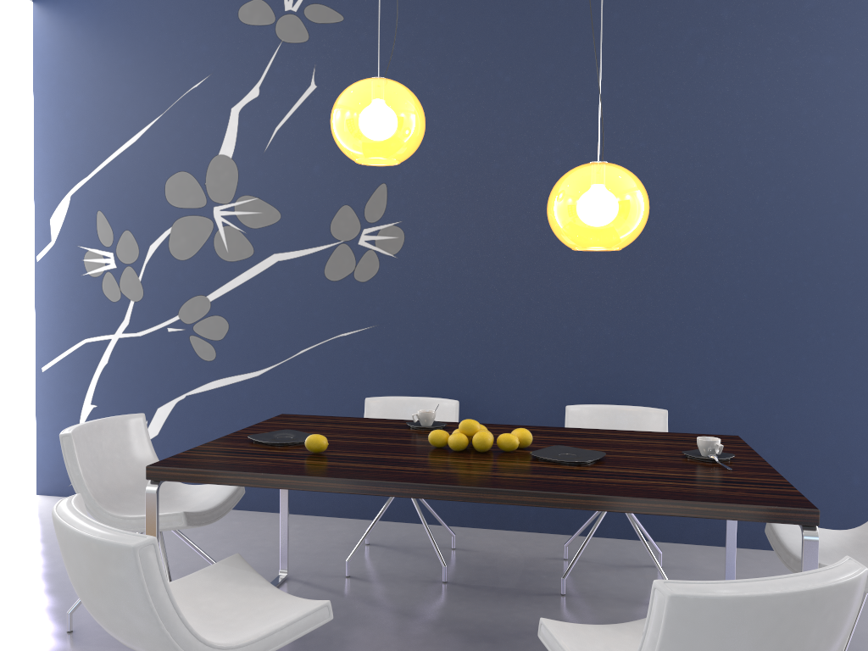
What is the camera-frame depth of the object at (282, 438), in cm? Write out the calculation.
Edges: (248, 436), (308, 436)
Real size parallel to the image plane ≈ 23.3 cm
Apparent size = 308 - 248 = 60 px
Focal length ≈ 750 px
Depth = focal length * real size / apparent size = 750 * 23.3 / 60 = 291.2 cm
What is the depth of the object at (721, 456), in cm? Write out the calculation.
Edges: (682, 453), (732, 459)
Real size parallel to the image plane ≈ 18.0 cm
Apparent size = sqrt((732 - 682)^2 + (459 - 453)^2) = 50 px
Depth = focal length * real size / apparent size = 750 * 18.0 / 50 = 270.0 cm
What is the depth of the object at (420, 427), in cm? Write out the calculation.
Edges: (406, 423), (446, 424)
Real size parallel to the image plane ≈ 17.4 cm
Apparent size = sqrt((446 - 406)^2 + (424 - 423)^2) = 40 px
Depth = focal length * real size / apparent size = 750 * 17.4 / 40 = 326.2 cm
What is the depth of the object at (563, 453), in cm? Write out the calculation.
Edges: (534, 450), (598, 459)
Real size parallel to the image plane ≈ 22.8 cm
Apparent size = sqrt((598 - 534)^2 + (459 - 450)^2) = 65 px
Depth = focal length * real size / apparent size = 750 * 22.8 / 65 = 263.1 cm
